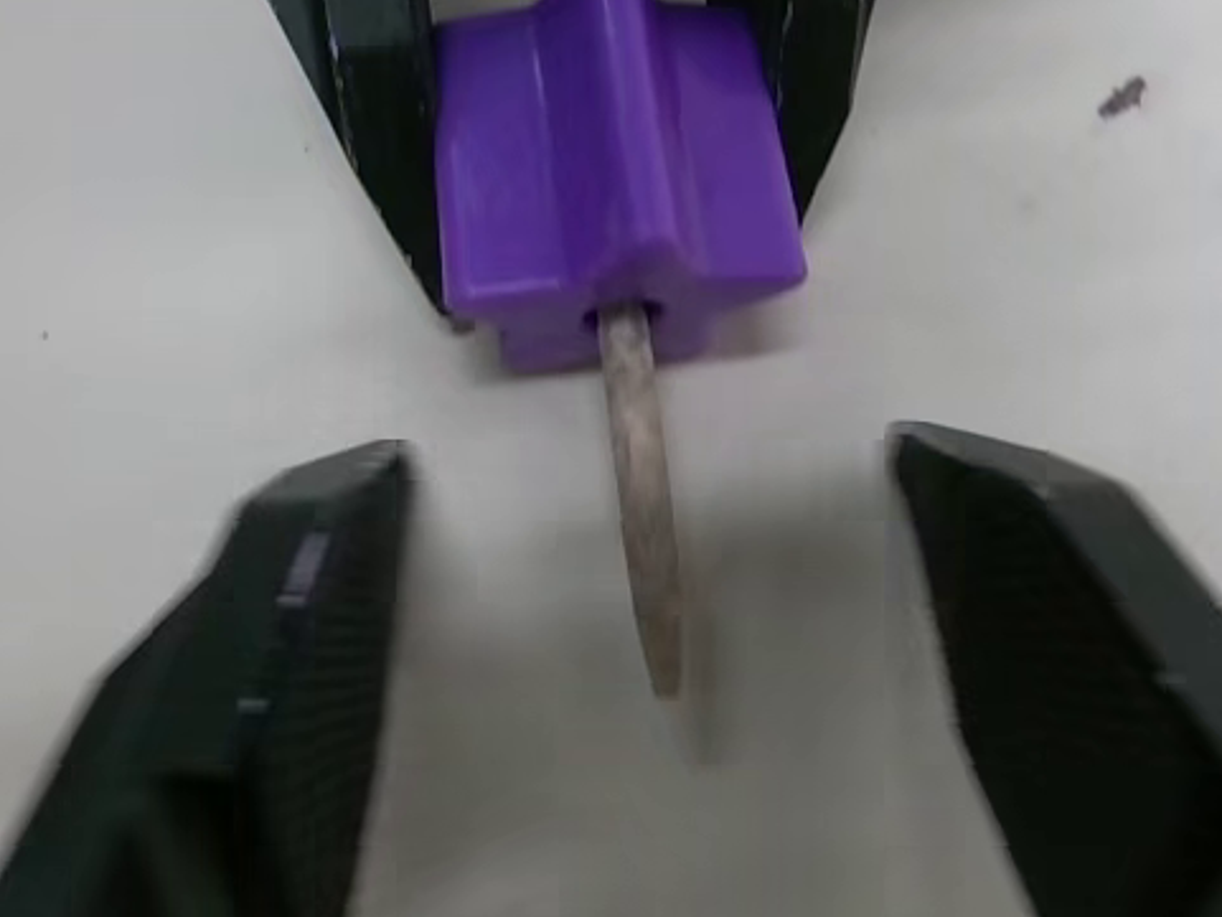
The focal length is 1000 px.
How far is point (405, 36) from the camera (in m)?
0.09
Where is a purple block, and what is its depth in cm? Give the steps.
Position in the image: (605, 143)
Opposite edges: (439, 164), (778, 134)
Size in pixels = sqrt((778 - 439)**2 + (164 - 134)**2) = 340 px
Actual size ~ 3.2 cm
Depth = focal length * actual size / size in pixels = 1000 * 3.2 / 340 = 9.4 cm
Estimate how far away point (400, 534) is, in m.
0.10
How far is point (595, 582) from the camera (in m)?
0.10
